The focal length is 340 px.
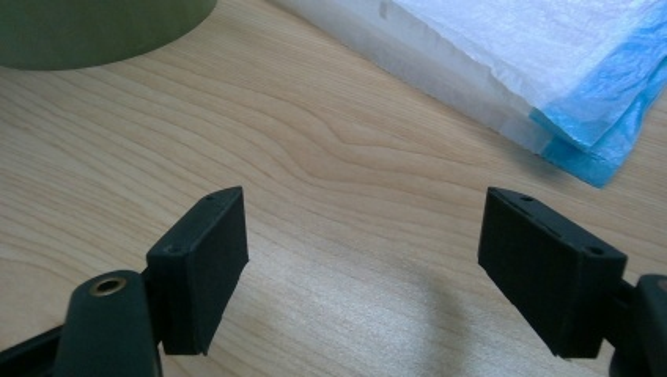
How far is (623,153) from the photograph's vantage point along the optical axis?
152 millimetres

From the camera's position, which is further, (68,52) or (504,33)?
(504,33)

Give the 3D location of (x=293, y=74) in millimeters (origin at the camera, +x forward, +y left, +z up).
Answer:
(195, 22, 65)

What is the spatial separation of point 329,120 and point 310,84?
31 millimetres

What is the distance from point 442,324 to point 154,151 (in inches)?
5.55

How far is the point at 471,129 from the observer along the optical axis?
0.168 meters

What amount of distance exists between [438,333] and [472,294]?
19 mm

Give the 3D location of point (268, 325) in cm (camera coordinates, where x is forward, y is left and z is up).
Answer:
(11.1, 2.1, -4.5)

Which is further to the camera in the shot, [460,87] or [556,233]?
[460,87]

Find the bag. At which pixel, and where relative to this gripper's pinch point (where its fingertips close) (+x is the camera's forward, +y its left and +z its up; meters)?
(567, 87), offset (0.072, -0.119, 0.061)

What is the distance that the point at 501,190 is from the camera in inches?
3.67

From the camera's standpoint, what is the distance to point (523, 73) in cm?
18.8

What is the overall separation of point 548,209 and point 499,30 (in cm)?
18.8

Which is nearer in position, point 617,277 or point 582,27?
point 617,277

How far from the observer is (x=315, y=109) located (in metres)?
0.177

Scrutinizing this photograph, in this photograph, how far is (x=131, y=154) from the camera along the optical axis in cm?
15.6

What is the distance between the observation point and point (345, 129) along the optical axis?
16.8cm

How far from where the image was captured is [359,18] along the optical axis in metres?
0.216
